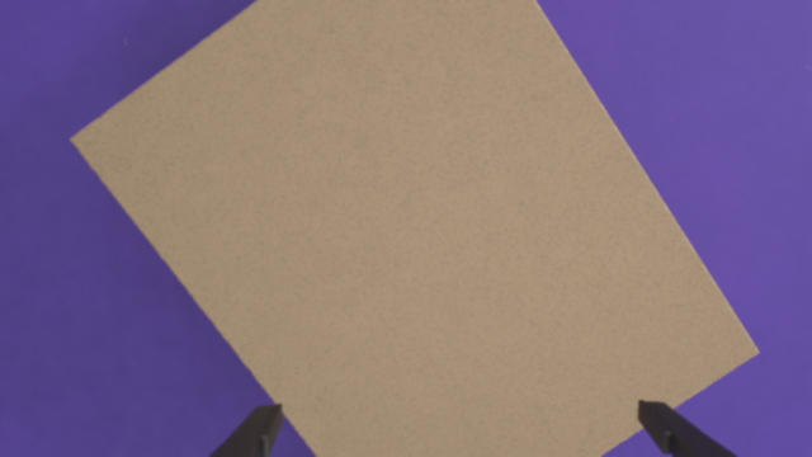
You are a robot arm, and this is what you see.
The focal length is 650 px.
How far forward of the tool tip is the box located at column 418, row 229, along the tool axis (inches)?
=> 3.0 inches from the fingertips.
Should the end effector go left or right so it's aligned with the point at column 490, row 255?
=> Right for the point at column 490, row 255.
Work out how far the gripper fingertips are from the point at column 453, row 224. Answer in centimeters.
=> Estimated at 8.1 centimeters.
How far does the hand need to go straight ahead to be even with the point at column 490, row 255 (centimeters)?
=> 7.6 centimeters forward.
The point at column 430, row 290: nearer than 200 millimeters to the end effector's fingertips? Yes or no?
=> yes
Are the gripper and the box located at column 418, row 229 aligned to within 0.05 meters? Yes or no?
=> yes
